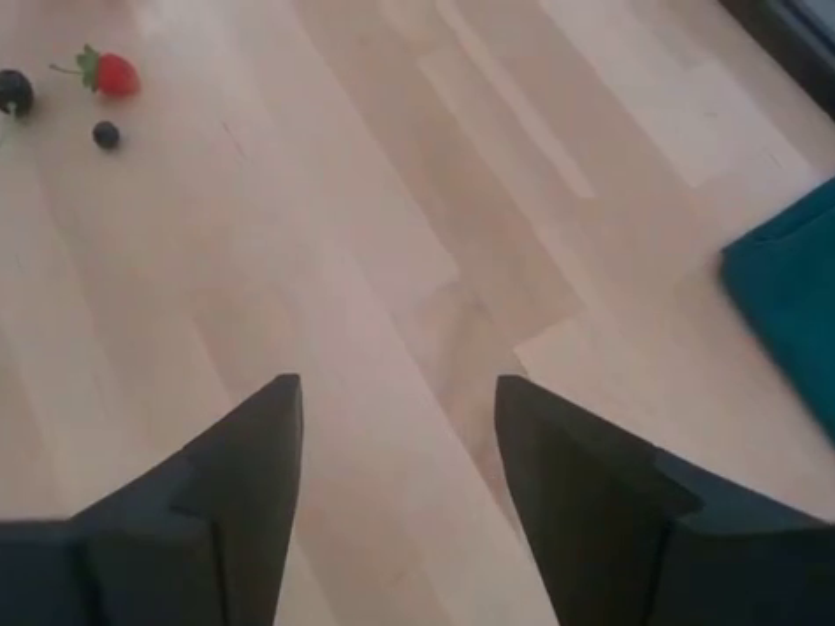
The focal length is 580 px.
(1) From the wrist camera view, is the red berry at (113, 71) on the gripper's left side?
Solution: Yes
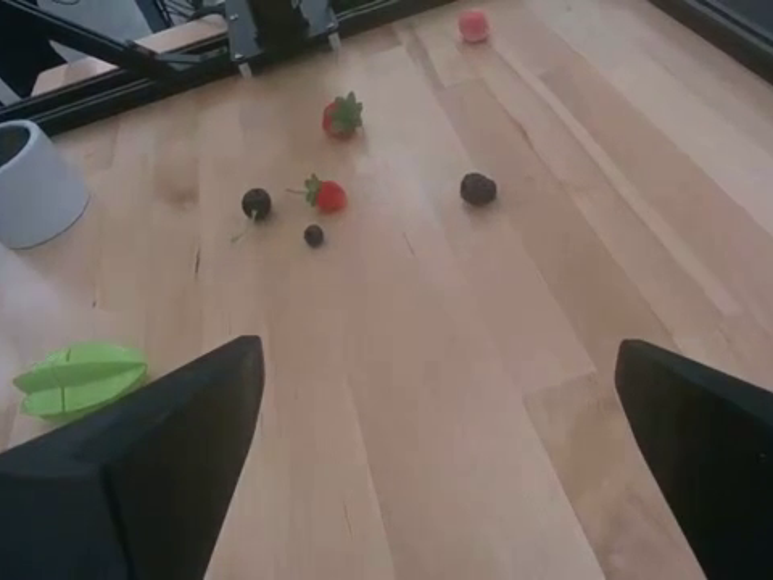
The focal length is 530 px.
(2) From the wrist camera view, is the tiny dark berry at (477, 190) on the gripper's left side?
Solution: No
